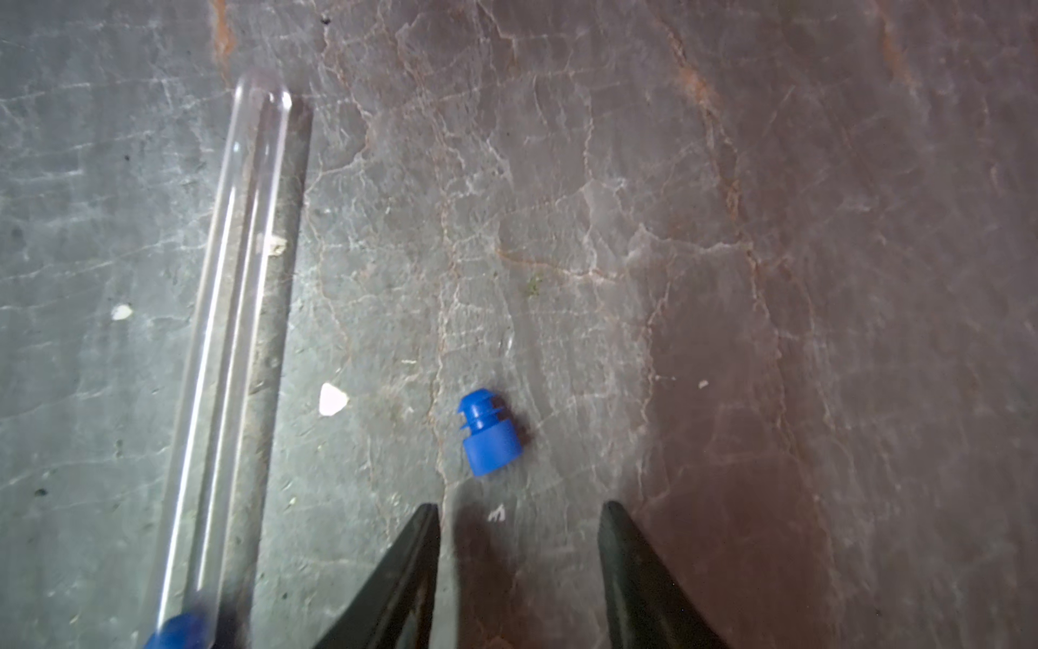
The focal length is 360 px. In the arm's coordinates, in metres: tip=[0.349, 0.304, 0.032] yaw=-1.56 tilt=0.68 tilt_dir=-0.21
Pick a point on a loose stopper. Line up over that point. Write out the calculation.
Loose stopper: pixel (488, 436)
Where the gripper would land: (505, 508)
Offset right in the image ≈ -0.007 m
Offset up in the image ≈ 0.021 m
Image right, in the arm's axes = (cos(yaw), sin(yaw)) = (cos(-1.56), sin(-1.56)) = (0.011, -1.000)
Image up, in the arm's axes = (-sin(yaw), cos(yaw)) = (1.000, 0.011)
Move = offset right × image right + offset up × image up = -0.007 × (0.011, -1.000) + 0.021 × (1.000, 0.011) = (0.021, 0.007) m
Goal = tip + move = (0.349, 0.304) + (0.021, 0.007) = (0.370, 0.311) m
Length of the move = √(0.021² + 0.007²) = 0.022 m
Already lined up (within 0.02 m)? 0.022 ≥ 0.02, so no
